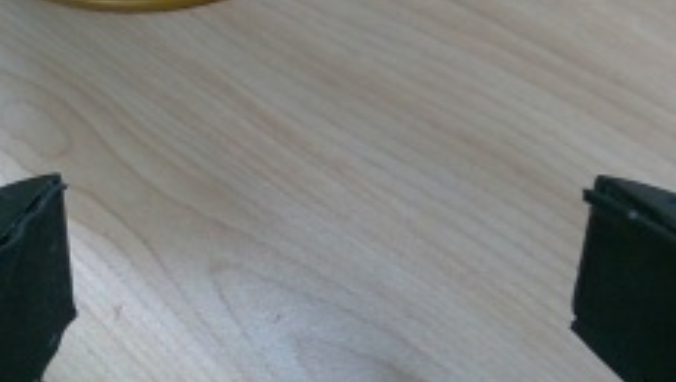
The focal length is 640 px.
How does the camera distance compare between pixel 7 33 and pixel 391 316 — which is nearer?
pixel 391 316

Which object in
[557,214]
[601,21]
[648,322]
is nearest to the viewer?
[648,322]

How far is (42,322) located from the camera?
0.09m

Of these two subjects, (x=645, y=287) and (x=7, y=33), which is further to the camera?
(x=7, y=33)

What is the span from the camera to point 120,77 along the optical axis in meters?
0.18

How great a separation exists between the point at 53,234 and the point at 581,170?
14.7 cm

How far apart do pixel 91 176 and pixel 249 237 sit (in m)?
0.05

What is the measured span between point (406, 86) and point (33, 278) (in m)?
0.13

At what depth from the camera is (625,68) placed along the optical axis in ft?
0.67

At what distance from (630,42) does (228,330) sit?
153 millimetres

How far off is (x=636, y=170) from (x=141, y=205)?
138mm

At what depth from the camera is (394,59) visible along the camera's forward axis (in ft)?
0.64

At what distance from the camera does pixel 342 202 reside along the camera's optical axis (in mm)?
172

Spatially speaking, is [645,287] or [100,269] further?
[100,269]

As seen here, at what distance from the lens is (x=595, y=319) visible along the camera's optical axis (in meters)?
0.10

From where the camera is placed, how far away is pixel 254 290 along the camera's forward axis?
0.16m

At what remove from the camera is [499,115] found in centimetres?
19.1

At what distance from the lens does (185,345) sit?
151mm

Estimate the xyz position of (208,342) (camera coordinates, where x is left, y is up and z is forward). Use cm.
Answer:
(3.2, -3.7, 15.2)

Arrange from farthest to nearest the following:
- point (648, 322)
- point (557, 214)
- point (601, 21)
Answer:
point (601, 21) > point (557, 214) > point (648, 322)

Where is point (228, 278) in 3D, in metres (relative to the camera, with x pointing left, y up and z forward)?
(0.028, -0.022, 0.160)

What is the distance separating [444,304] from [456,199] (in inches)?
1.17

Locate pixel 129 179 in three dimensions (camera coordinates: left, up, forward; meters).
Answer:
(0.057, 0.003, 0.167)
